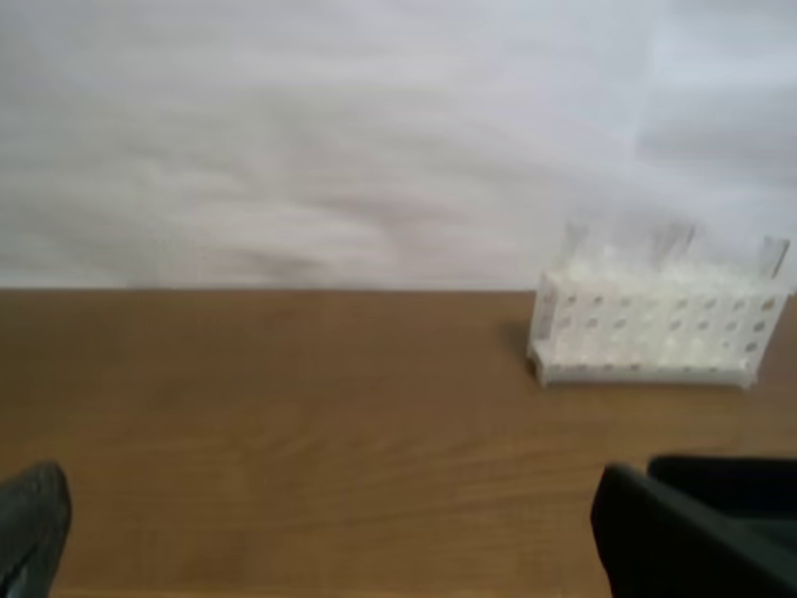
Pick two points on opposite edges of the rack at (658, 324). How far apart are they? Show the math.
Real span ≈ 18.6 cm
Edges: (536, 307), (781, 311)
Span in pixels = √((781 - 536)² + (311 - 307)²) = 245 px
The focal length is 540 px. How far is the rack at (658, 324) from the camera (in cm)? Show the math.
Distance = focal length · real span / span in pixels = 540 · 18.6 / 245 = 41.0 cm
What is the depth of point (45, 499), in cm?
9.1
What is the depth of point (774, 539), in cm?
31.2
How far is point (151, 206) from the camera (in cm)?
60.2
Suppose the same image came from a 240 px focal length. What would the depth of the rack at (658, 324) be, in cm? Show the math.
Distance = focal length · real span / span in pixels = 240 · 18.6 / 245 = 18.2 cm
